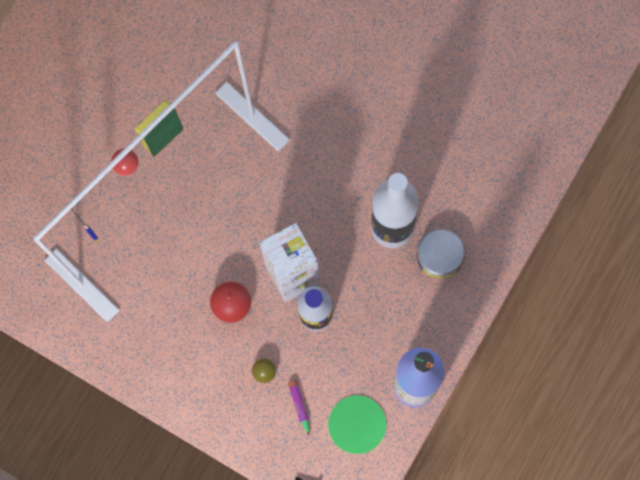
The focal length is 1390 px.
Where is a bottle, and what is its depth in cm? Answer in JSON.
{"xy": [394, 211], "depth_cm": 225.1}
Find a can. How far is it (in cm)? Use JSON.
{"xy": [441, 253], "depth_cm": 241.7}
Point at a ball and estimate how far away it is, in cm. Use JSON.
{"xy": [126, 163], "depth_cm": 213.2}
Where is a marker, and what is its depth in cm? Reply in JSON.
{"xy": [299, 405], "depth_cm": 238.1}
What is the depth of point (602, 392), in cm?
303.3
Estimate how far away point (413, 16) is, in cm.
255.5
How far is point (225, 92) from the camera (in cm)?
251.7
